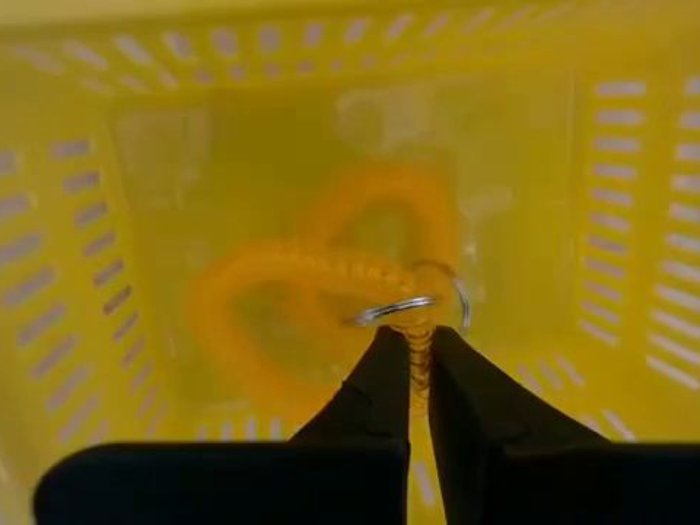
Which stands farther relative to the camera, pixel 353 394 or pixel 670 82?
pixel 670 82

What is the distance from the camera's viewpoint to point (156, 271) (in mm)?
122

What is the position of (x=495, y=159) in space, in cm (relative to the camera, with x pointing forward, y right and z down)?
(12.9, 4.0, -2.9)

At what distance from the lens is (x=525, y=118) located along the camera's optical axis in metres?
0.13

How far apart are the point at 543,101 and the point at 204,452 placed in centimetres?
12.5

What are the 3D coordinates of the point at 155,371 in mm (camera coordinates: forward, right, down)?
(126, -51, 29)

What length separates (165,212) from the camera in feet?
0.39

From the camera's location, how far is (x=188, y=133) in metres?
0.11

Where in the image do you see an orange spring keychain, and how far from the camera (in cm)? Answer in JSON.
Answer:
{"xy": [223, 312], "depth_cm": 12.4}

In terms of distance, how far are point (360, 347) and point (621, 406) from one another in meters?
0.08

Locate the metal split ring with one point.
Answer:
(403,308)

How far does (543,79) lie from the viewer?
124 mm

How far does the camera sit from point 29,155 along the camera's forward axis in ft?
0.28

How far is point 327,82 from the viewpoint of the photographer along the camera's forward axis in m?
0.11

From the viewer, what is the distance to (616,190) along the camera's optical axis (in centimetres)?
12.6

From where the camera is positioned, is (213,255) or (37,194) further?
(213,255)

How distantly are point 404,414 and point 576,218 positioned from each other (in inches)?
3.99
